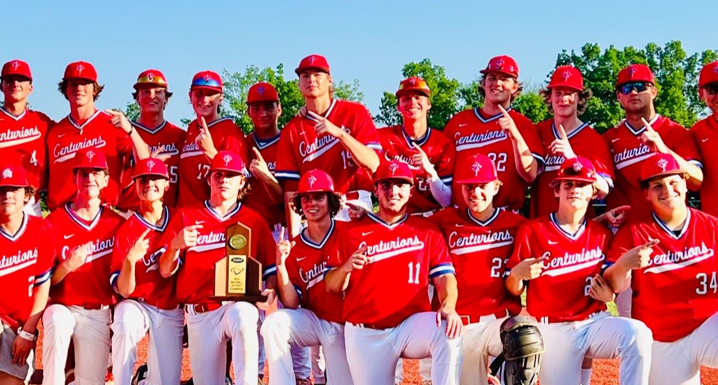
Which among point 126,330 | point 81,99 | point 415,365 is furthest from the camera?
point 415,365

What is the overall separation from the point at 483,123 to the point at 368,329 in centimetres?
183

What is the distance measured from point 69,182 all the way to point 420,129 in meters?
2.66

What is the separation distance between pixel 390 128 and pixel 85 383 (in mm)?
2974

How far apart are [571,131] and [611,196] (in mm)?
538

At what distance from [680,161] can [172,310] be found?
3.40m

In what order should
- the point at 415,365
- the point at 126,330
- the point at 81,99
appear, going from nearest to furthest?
the point at 126,330 → the point at 81,99 → the point at 415,365

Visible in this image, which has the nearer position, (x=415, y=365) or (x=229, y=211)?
(x=229, y=211)

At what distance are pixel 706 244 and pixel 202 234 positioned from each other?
3091 mm

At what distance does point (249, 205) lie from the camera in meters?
7.04

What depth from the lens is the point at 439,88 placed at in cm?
5780

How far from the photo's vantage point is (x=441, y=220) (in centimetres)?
637

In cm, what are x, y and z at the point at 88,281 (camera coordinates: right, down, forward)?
(-183, 60, 604)

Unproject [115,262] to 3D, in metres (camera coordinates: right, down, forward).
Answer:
(-1.65, 0.47, 6.09)

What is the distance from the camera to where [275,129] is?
7.30m

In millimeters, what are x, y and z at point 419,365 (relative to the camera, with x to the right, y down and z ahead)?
(429, 1252, 6748)

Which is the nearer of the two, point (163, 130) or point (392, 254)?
point (392, 254)

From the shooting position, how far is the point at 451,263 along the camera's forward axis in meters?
6.06

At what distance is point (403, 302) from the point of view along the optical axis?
5.92 metres

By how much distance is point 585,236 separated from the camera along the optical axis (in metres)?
5.91

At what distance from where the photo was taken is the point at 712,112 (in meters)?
6.68

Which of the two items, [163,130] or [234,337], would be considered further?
[163,130]

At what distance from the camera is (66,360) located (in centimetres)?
607
